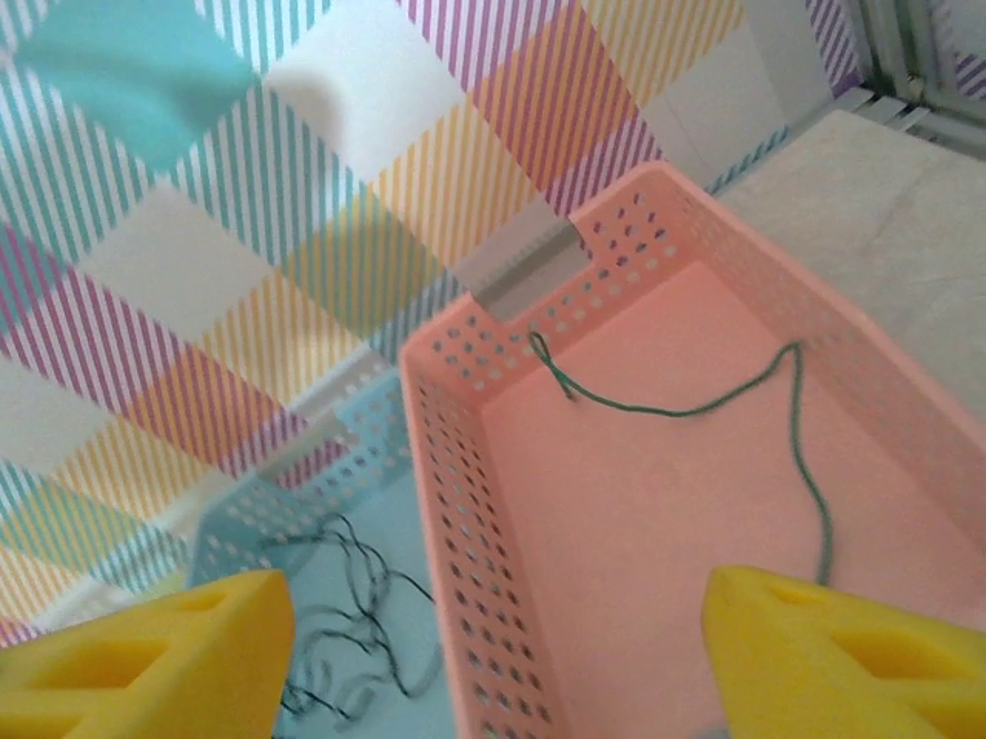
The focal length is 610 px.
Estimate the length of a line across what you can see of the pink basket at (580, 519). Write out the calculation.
Real size ≈ 23.3 cm
Opposite edges: (420, 490), (955, 403)
Apparent size = sqrt((955 - 420)^2 + (490 - 403)^2) = 542 px
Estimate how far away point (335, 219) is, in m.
0.411
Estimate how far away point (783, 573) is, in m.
0.271
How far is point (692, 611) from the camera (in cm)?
28.5
